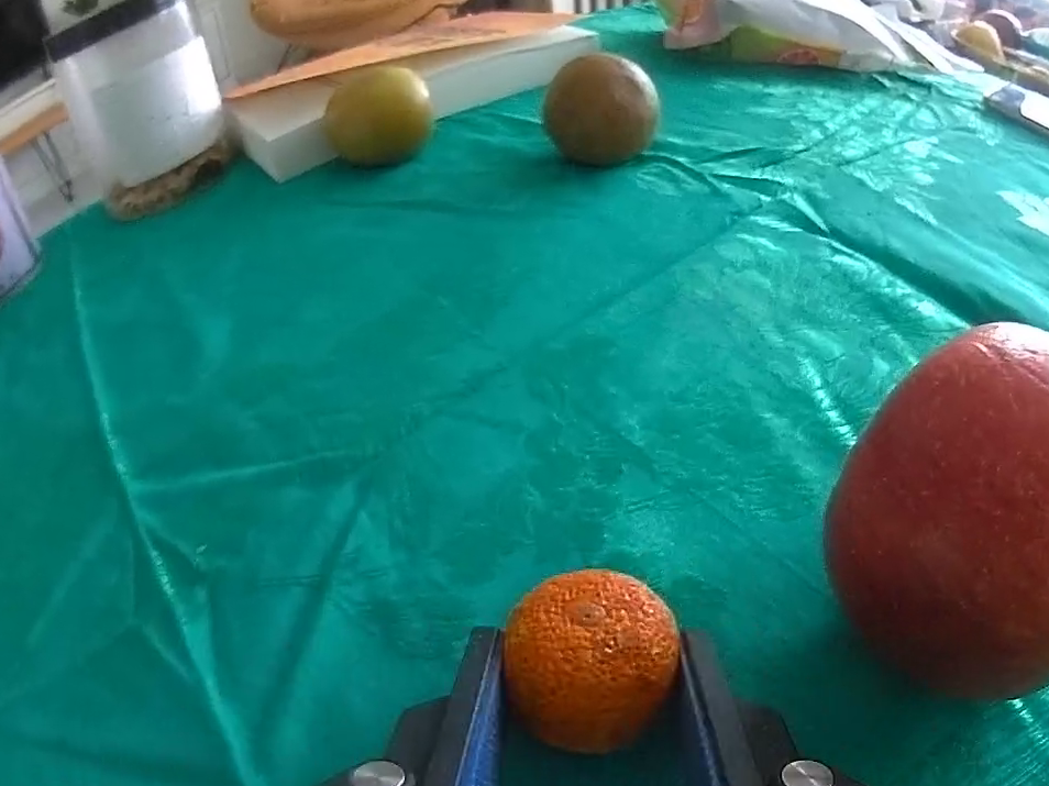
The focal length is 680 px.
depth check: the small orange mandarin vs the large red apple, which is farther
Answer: The small orange mandarin.
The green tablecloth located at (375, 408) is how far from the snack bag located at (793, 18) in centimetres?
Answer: Approx. 35.7 centimeters.
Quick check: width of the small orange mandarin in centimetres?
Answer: Approx. 2.9 centimeters.
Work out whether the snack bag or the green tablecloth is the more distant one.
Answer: The snack bag.
